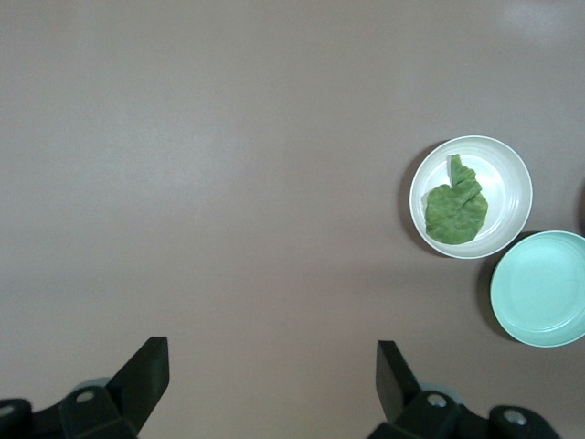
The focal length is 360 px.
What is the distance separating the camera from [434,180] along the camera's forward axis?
1.894 ft

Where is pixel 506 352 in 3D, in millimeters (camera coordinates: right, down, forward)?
(371, 227, 617)

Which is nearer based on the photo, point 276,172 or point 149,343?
point 149,343

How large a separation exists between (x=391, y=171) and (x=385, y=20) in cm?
24.0

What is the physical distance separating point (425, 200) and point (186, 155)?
1.309ft

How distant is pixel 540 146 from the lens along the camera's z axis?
581mm

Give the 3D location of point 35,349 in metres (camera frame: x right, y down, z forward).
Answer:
(-0.456, 0.221, 0.615)

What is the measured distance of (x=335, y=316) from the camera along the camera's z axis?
2.001 feet

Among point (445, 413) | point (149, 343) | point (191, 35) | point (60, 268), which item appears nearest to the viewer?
point (445, 413)

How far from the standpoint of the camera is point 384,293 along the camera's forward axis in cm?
60.6

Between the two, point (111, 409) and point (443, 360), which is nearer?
point (111, 409)

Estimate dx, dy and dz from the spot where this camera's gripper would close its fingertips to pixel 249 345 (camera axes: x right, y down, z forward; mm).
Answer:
(-70, 149, 450)

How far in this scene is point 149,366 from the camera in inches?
5.26

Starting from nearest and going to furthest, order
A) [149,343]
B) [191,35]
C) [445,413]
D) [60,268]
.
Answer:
1. [445,413]
2. [149,343]
3. [191,35]
4. [60,268]

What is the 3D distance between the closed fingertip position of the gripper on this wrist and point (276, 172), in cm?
44.6

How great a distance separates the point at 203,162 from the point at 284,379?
0.399m

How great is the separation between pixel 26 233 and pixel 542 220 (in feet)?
2.864

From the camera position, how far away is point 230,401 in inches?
24.58

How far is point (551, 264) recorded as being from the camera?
0.594 m

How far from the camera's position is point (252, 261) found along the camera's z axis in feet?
1.968

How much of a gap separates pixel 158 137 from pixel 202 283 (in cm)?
25.4

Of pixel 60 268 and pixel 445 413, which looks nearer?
pixel 445 413

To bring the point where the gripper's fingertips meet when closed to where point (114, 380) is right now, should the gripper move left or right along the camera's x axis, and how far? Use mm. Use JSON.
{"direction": "left", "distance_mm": 50}

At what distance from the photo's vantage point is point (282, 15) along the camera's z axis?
1.838 feet

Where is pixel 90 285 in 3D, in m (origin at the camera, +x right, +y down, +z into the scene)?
(-0.353, 0.107, 0.604)

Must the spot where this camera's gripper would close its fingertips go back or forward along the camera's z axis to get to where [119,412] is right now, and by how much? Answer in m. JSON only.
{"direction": "back", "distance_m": 0.054}

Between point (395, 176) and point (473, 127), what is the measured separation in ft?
0.490
